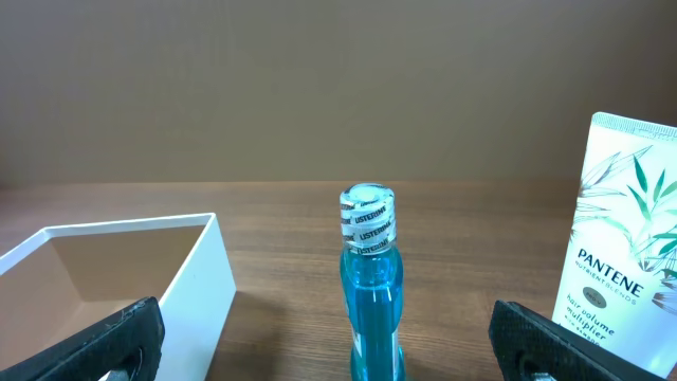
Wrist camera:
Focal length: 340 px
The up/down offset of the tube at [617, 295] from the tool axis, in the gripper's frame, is 4.3 cm down.
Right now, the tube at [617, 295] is 15.3 cm from the gripper tips.
